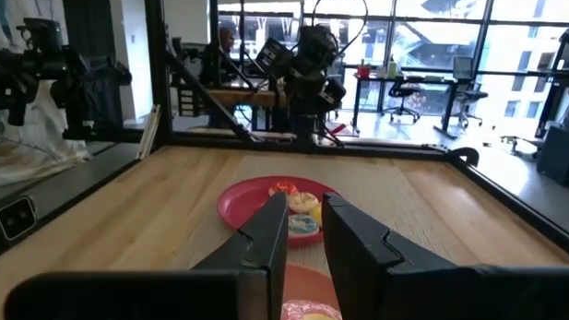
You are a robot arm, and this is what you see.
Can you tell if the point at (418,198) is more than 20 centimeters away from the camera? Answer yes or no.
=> yes
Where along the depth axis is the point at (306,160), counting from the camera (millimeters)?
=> 714 millimeters
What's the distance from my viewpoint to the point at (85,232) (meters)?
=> 0.401 meters
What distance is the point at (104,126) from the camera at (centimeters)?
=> 78.8 centimeters
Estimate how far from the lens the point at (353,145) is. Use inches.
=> 31.1 inches
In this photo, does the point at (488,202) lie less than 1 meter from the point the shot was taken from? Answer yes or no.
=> yes
